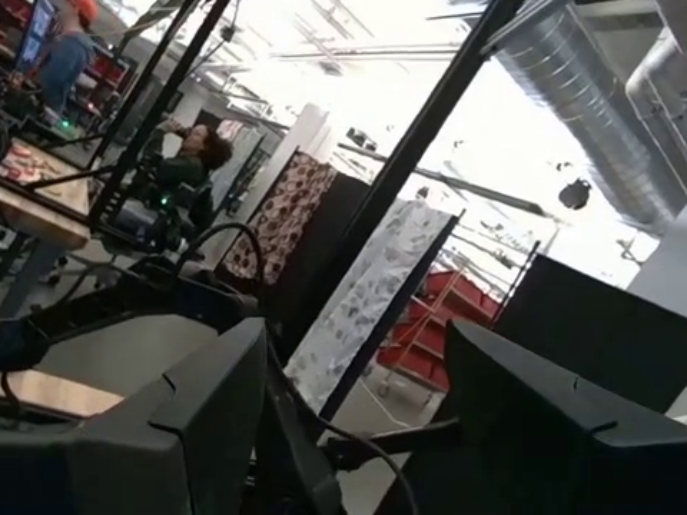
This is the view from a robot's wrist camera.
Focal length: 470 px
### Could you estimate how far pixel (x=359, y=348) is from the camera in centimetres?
293cm or so.

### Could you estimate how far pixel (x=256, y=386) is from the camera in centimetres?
9cm or so.

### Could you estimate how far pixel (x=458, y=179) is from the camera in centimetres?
449cm or so.

